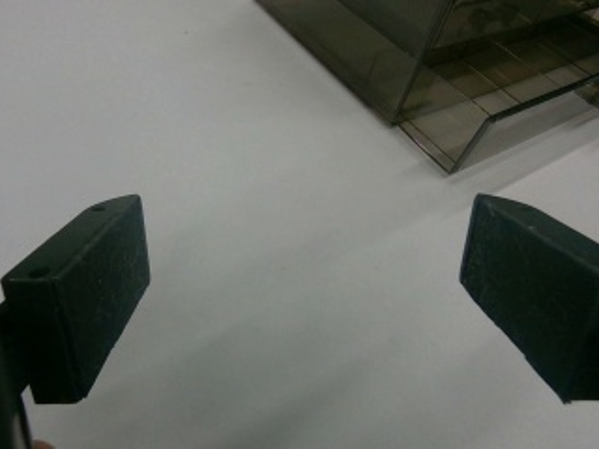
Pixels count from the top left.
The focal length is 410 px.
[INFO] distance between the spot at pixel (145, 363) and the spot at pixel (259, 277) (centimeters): 4.5
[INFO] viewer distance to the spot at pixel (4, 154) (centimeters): 15.0
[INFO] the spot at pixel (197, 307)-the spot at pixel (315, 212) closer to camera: spot at pixel (197, 307)
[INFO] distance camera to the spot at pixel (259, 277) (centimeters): 13.9
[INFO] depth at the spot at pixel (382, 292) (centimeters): 14.5
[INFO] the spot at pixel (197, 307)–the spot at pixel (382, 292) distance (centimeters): 6.4
